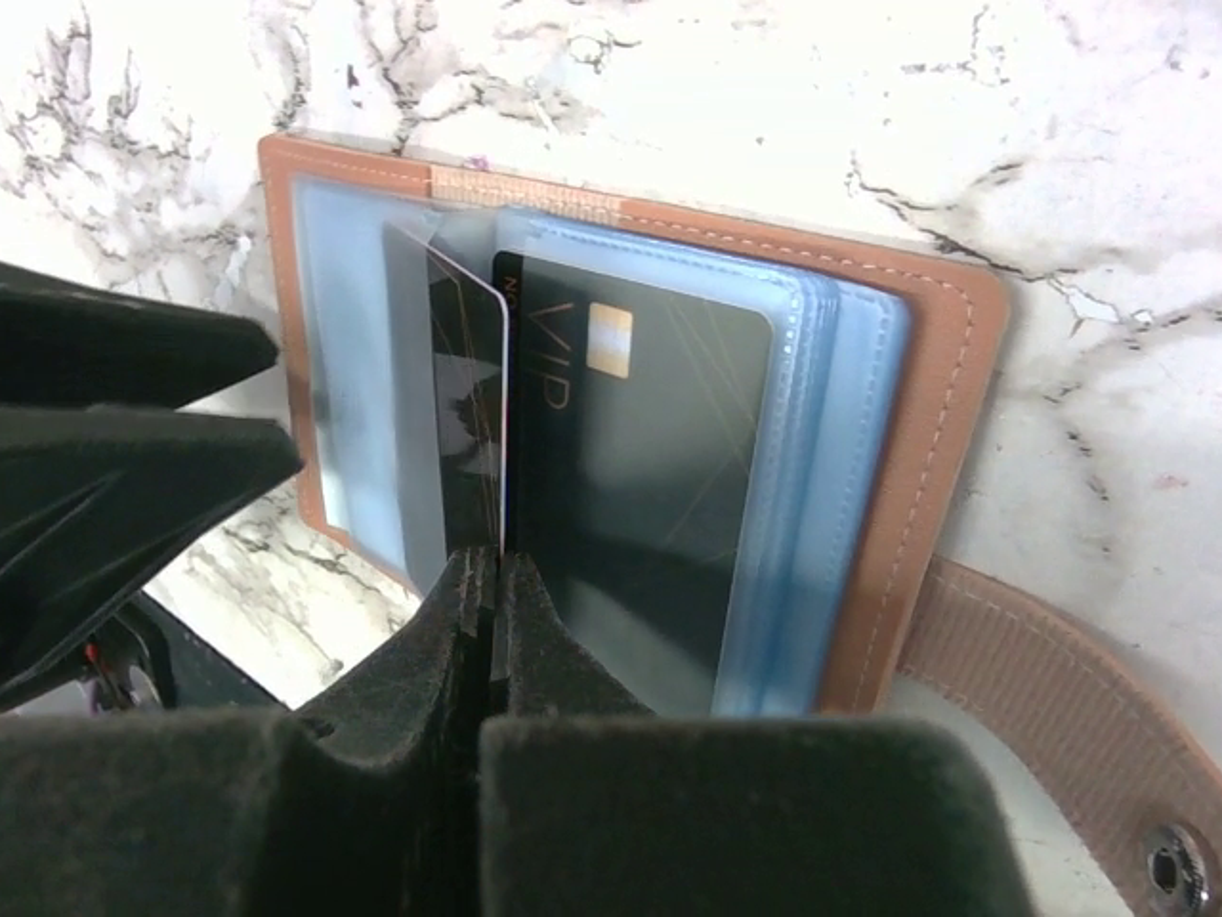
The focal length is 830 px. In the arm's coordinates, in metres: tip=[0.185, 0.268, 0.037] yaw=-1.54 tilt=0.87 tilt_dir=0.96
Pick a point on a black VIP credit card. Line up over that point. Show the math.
Black VIP credit card: pixel (640, 358)
Going straight down, the gripper lands at: (588, 522)
Offset right in the picture ≈ 0.021 m
Offset up in the picture ≈ 0.041 m
Picture right, in the arm's axes = (cos(yaw), sin(yaw)) = (cos(-1.54), sin(-1.54)) = (0.031, -1.000)
Picture up, in the arm's axes = (-sin(yaw), cos(yaw)) = (1.000, 0.031)
Move = offset right × picture right + offset up × picture up = 0.021 × (0.031, -1.000) + 0.041 × (1.000, 0.031) = (0.042, -0.020) m
Target = tip + move = (0.185, 0.268) + (0.042, -0.020) = (0.227, 0.248) m
Length of the move = √(0.042² + (-0.020)²) = 0.047 m
Already lined up (within 0.02 m)? 0.047 ≥ 0.02, so no
